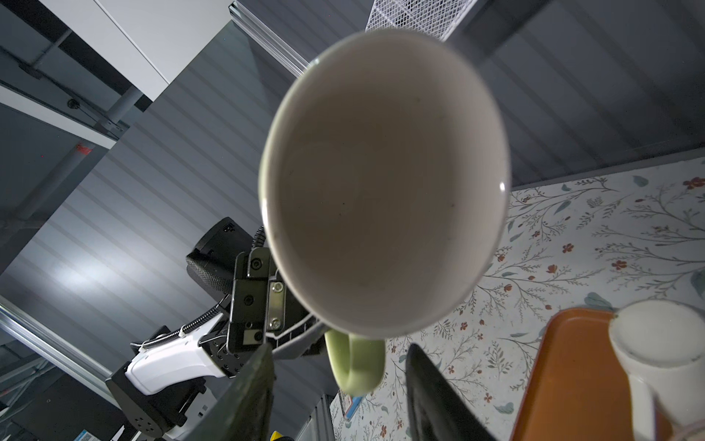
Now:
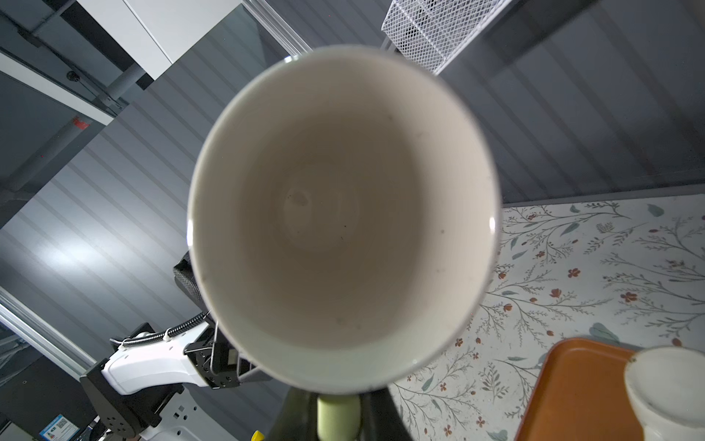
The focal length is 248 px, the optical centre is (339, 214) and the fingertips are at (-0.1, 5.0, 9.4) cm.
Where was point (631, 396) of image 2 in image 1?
[615, 349]
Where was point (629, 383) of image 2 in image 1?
[612, 338]
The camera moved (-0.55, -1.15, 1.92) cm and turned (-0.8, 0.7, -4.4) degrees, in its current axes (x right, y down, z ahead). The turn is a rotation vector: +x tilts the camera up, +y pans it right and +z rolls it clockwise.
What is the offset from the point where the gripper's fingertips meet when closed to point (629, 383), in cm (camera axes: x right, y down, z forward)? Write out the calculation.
In image 1: (612, 338)
Lens distortion: small
Corrected for the turn = (612, 338) rotated by (0.8, -0.7, 4.4) degrees = (594, 352)
Disparity in x = 594 - 629 = -35 px
Pixels from centre = 594 - 339 = 255 px
Depth = (focal length · move right - pixels from centre · move ahead) / disparity = (248 · (-0.55) - 255 · 1.92) / (-35) = (-136.4 - 489.6) / (-35) = -626 / (-35) = 17.9 cm
Right of the camera ≈ 21.0 cm
Down from the camera ≈ 11.4 cm
From the fingertips = (right, down, depth) - fingertips = (21.0, 11.4, 17.9) - (-0.1, 5.0, 9.4) = (21.1, 6.4, 8.5) cm
Would closing now pinch that exact spot? no
